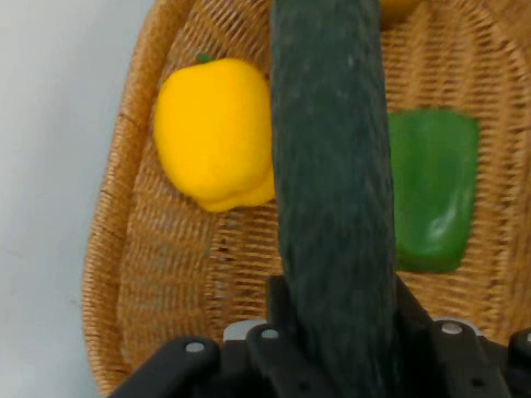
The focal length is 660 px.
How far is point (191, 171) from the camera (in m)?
0.358
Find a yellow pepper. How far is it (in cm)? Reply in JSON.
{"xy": [211, 108], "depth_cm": 35.5}
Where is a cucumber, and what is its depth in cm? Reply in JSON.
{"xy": [329, 92], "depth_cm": 15.7}
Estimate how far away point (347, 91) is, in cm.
15.6
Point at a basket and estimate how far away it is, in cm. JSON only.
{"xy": [486, 50], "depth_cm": 37.7}
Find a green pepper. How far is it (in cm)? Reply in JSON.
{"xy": [433, 141], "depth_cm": 31.5}
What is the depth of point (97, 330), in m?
0.352
